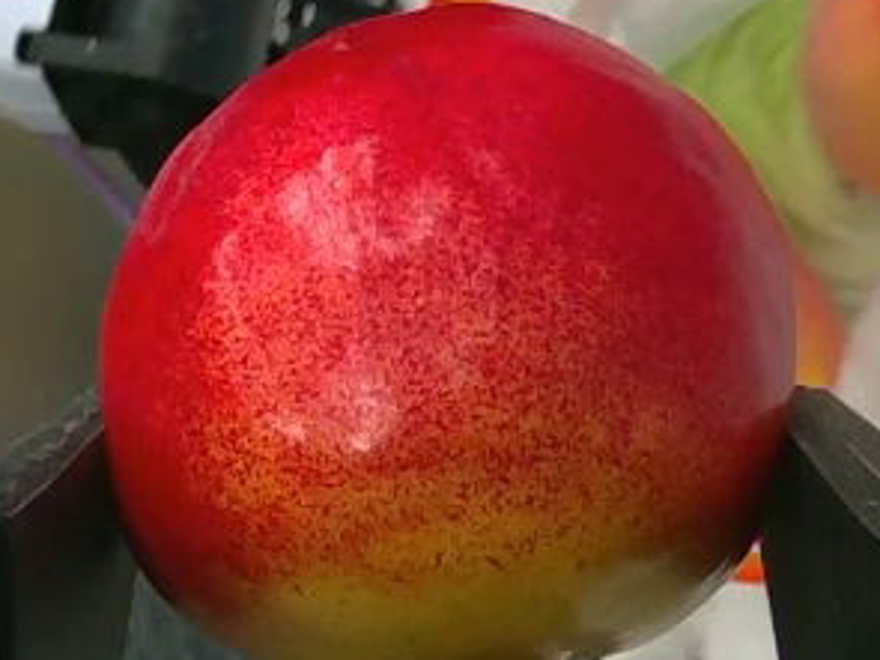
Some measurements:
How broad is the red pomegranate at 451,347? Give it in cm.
Around 6.5 centimetres.
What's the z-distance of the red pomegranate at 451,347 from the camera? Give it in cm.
Around 10.8 centimetres.
